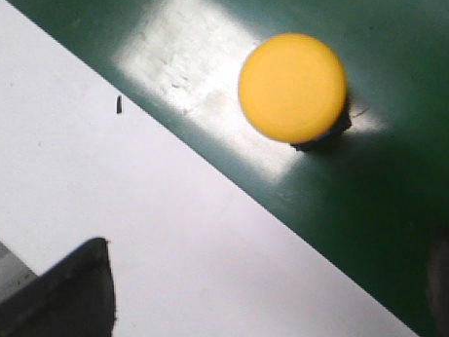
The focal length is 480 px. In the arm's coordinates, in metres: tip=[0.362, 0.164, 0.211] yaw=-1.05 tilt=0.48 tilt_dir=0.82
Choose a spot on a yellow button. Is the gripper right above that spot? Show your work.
Yellow button: pixel (292, 77)
Where the gripper would land: (310, 226)
Offset right in the image: about 0.003 m
Offset up in the image: about 0.055 m
Image right, in the arm's axes = (cos(yaw), sin(yaw)) = (cos(-1.05), sin(-1.05)) = (0.498, -0.867)
Image up, in the arm's axes = (-sin(yaw), cos(yaw)) = (0.867, 0.498)
Move = offset right * image right + offset up * image up = 0.003 * (0.498, -0.867) + 0.055 * (0.867, 0.498) = (0.049, 0.025) m
New position = tip + move = (0.362, 0.164) + (0.049, 0.025) = (0.411, 0.189) m
Distance to move = sqrt(0.049^2 + 0.025^2) = 0.055 m
Lined up (within 0.02 m)? 0.055 >= 0.02, so no
